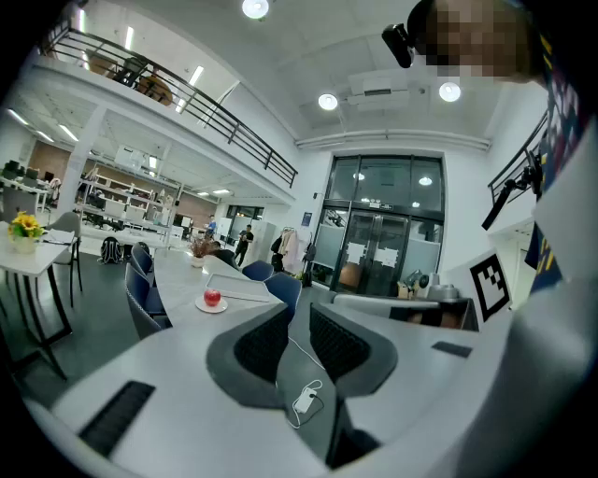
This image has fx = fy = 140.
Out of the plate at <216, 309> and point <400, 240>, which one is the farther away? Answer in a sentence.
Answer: Out of the plate at <216, 309> and point <400, 240>, the one further from the camera is point <400, 240>.
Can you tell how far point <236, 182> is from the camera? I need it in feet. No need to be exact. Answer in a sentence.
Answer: The photo places point <236, 182> at a depth of 14 feet.
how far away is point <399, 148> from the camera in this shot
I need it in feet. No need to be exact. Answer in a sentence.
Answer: The camera is separated from point <399, 148> by 10 feet.
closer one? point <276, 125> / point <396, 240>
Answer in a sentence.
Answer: Looking at point <276, 125> and point <396, 240>, the camera sits closer to point <396, 240>.
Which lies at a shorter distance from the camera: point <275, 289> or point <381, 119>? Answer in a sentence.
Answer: Between point <275, 289> and point <381, 119>, the one more in the foreground is point <275, 289>.
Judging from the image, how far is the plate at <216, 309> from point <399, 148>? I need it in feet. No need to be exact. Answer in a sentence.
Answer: The Euclidean distance from the plate at <216, 309> to point <399, 148> measures 17 feet.
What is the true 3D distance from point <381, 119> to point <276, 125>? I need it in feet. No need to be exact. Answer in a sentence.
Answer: Between point <381, 119> and point <276, 125>, the distance is 11 feet.
